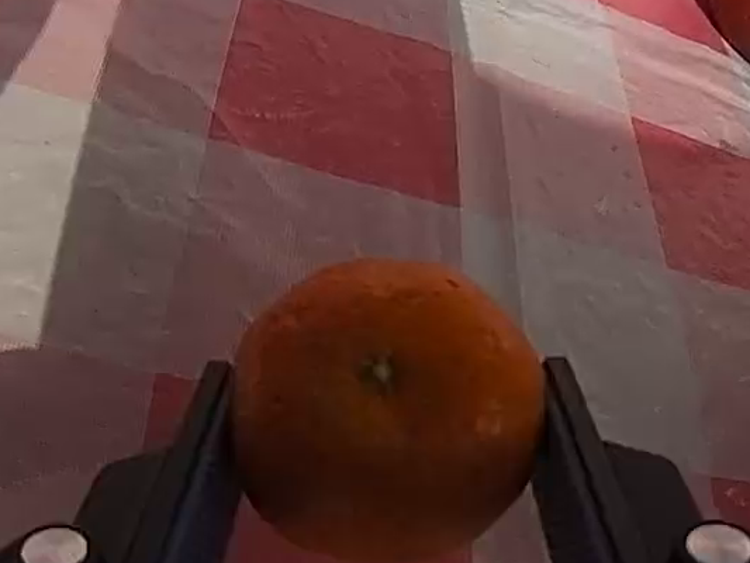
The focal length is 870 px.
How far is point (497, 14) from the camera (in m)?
0.249
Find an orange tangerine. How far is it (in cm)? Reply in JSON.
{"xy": [386, 410], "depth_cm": 9.5}
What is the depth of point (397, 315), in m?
0.101
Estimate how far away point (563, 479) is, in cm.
9.1
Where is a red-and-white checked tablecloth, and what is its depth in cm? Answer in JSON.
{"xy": [339, 120], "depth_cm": 19.3}
